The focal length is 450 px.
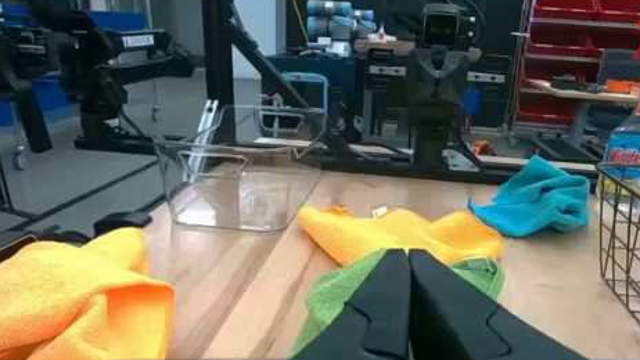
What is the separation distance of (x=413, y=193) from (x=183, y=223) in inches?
13.01

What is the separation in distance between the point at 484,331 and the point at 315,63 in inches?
104.87

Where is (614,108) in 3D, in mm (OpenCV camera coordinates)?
(2125, -518, 3025)

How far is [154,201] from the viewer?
0.638 metres

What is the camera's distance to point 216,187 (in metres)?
0.531

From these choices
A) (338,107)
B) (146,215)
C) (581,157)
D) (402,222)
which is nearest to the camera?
(402,222)

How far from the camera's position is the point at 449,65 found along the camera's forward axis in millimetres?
538

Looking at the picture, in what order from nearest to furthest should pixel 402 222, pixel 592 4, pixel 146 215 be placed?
pixel 402 222 → pixel 146 215 → pixel 592 4

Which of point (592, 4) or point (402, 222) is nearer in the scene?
point (402, 222)

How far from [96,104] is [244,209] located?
456 millimetres

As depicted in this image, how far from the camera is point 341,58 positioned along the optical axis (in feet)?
8.551

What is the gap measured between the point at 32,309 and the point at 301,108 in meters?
0.501

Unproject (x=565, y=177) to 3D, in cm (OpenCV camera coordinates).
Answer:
(30.7, -0.3, 52.9)

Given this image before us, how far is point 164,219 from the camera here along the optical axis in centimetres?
57.8

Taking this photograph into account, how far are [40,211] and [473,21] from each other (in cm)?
282.0

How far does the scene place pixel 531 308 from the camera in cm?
39.6

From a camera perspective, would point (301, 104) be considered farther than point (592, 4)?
No

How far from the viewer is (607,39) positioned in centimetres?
342.0

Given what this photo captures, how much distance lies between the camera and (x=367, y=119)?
3.095 metres

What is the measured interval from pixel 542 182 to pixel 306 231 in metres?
0.304

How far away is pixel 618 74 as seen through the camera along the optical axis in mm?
3117

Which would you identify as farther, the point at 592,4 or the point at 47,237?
the point at 592,4

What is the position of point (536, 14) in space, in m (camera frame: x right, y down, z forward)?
(1.769, -1.352, 3.497)
